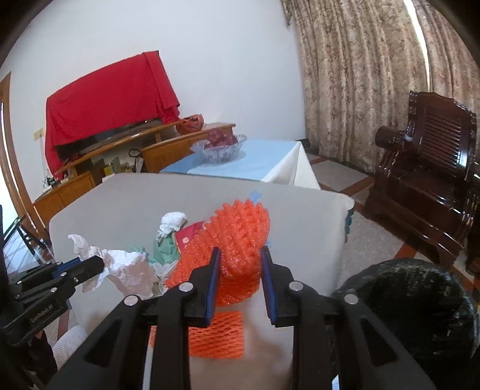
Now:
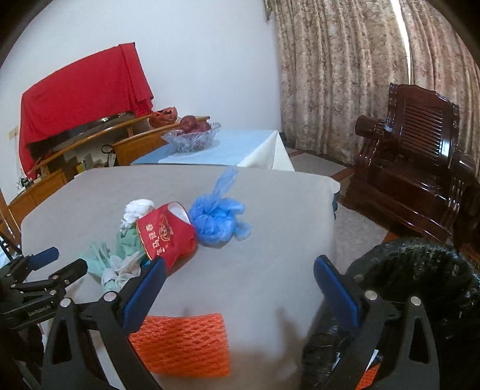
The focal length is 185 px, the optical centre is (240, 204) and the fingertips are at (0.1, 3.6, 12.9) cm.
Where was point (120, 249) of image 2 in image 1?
[158, 256]
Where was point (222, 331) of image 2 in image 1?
[241, 324]
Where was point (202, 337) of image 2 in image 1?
[225, 328]
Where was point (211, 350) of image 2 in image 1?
[230, 338]
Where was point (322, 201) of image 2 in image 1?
[335, 219]
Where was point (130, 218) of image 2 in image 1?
[165, 229]
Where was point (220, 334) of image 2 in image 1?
[239, 326]
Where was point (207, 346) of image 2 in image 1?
[228, 335]
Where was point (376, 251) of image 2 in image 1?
[371, 270]
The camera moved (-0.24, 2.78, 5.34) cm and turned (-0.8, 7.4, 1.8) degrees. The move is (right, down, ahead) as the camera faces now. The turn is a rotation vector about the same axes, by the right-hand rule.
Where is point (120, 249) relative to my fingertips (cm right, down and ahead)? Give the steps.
Same point in image 1: (158, 256)
Lens distortion: too large to triangulate
Depth by eye ≈ 23.5 cm
Right of the camera ≈ -18.6 cm
Down from the camera ≈ 6.9 cm
From the fingertips = (right, down, depth) − fingertips = (-18.6, 6.9, 23.5) − (0.1, 3.6, 12.9) = (-18.7, 3.3, 10.6) cm
Between the fingers? no
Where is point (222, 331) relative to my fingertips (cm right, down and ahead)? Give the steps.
Same point in image 1: (241, 324)
Lens distortion: too large to triangulate
Depth by eye ≈ 14.6 cm
Right of the camera ≈ -1.7 cm
Down from the camera ≈ 12.1 cm
From the fingertips = (right, down, depth) − fingertips = (-1.7, 12.1, 14.6) − (0.1, 3.6, 12.9) = (-1.8, 8.5, 1.7) cm
Between the fingers? no
